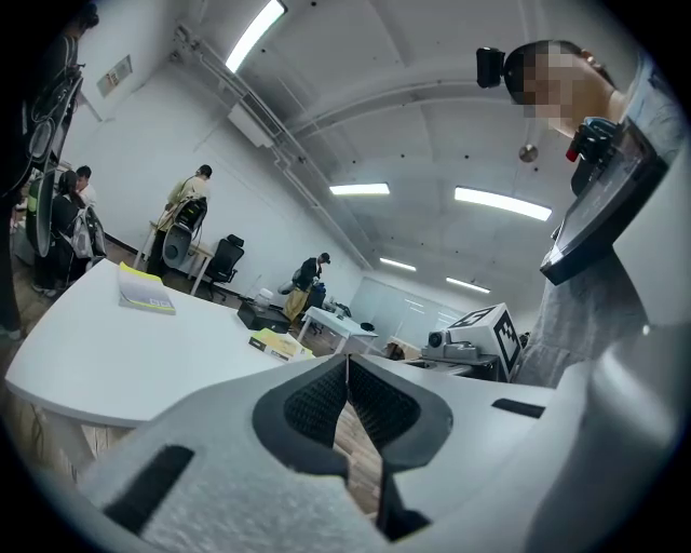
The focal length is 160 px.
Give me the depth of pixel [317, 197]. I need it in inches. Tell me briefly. The camera sees pixel [317, 197] at a depth of 146.0in.
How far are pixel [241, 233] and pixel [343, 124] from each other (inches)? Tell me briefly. A straight line from pixel [241, 233] to pixel [343, 124] would be 111.8in long.
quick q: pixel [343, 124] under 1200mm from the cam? no
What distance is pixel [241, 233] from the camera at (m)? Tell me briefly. The z-distance from the camera to pixel [241, 233] is 2.994m.
